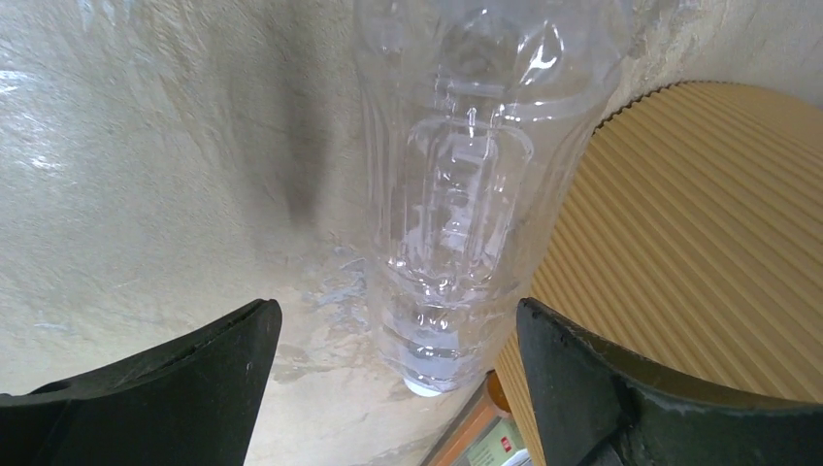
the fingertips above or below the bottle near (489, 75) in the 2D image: below
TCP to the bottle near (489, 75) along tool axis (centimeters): 4.2
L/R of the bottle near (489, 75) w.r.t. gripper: right
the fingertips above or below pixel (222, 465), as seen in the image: above
